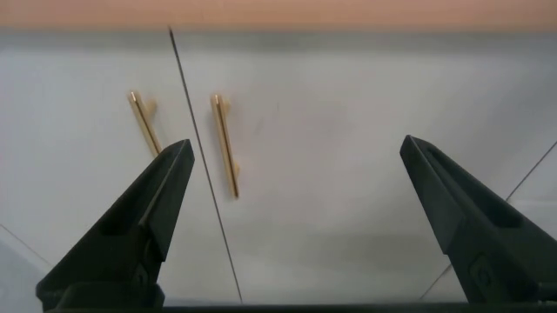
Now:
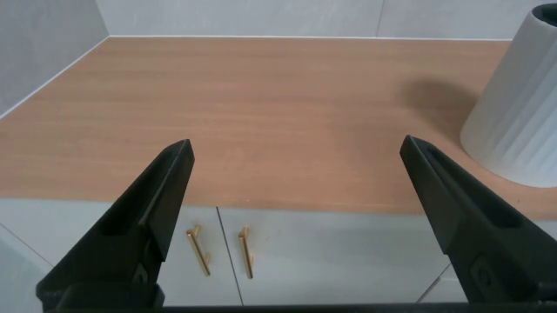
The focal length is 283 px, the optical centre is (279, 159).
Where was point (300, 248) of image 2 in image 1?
[313, 133]
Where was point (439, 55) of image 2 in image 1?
out of view
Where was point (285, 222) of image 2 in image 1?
[291, 52]
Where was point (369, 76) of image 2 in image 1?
out of view
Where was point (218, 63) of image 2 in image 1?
out of view
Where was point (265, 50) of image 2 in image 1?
out of view
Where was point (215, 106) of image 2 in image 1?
out of view
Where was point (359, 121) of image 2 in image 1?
out of view
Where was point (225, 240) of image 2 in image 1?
[192, 117]
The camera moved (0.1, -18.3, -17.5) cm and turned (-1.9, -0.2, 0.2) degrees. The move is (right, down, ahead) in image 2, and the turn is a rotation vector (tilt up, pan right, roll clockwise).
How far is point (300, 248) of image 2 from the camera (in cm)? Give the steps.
Match in image 1: (313, 133)
Lens distortion: small
Without the rotation = (313, 133) rotated by (1.9, 0.2, -0.2) degrees = (314, 123)
Shift in y = 123 − 248 = -125 px
Pixels from centre = 123 − 159 = -36 px
Depth = (focal length × move down − pixels from centre × move ahead) / shift = (283 × (-18.3) − (-36) × (-17.5)) / (-125) = (-5178.9 − 630) / (-125) = -5808.9 / (-125) = 46.5 cm
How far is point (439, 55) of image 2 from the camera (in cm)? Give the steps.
Match in image 1: out of view, so can't triangulate
Depth by eye ≈ 70.9 cm
